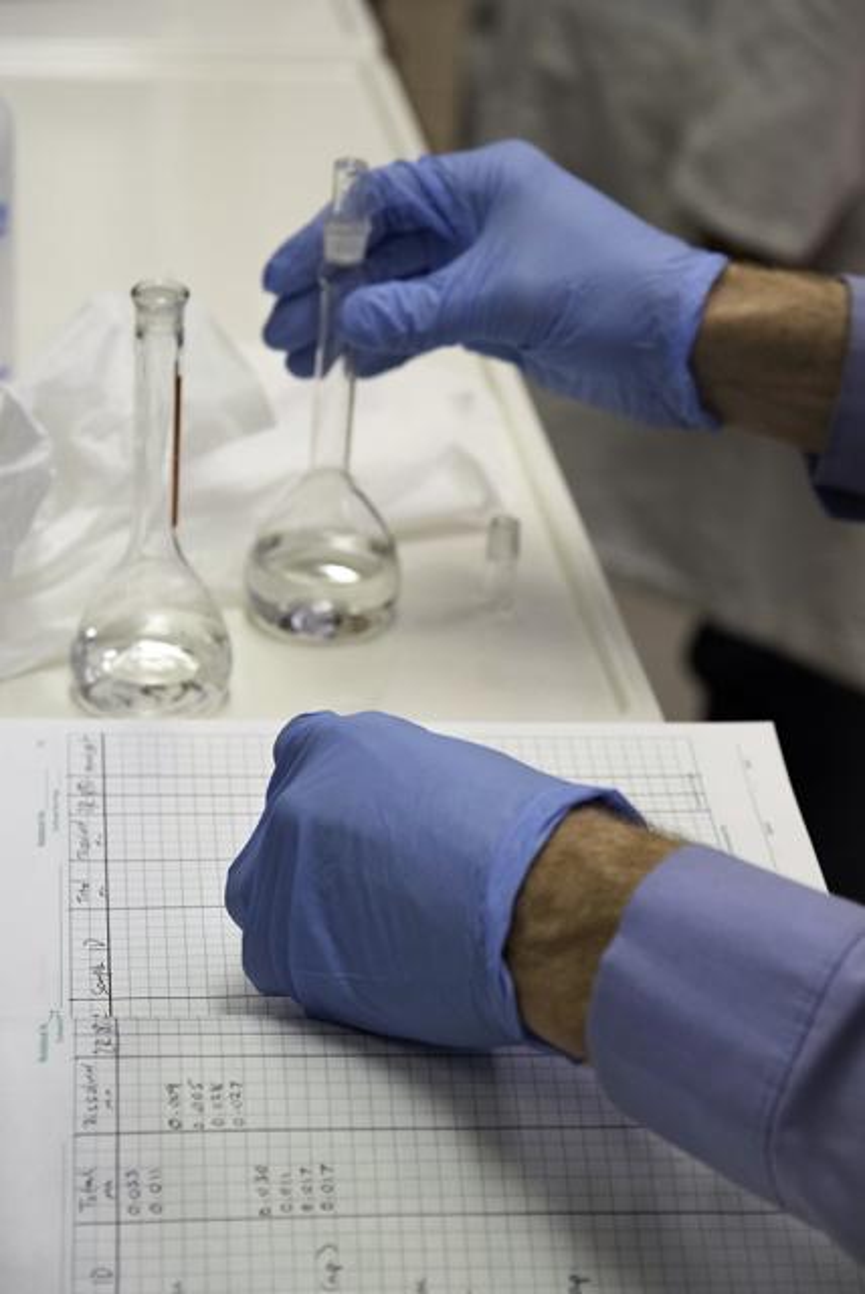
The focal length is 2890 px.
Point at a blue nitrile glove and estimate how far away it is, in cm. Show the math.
Location: (512, 284)
Edges: (285, 243), (698, 316)
Apparent size = √((698 − 285)² + (316 − 243)²) = 419 px
Physical size ≈ 14.4 cm
Depth = focal length × physical size / apparent size = 2890 × 14.4 / 419 = 99.3 cm
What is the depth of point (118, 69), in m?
1.353
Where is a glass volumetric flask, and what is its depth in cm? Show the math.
Location: (326, 506)
Edges: (318, 639), (350, 158)
Apparent size = √((350 − 318)² + (639 − 158)²) = 482 px
Physical size ≈ 16.1 cm
Depth = focal length × physical size / apparent size = 2890 × 16.1 / 482 = 96.5 cm
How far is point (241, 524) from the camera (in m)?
0.984
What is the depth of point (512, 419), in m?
1.103
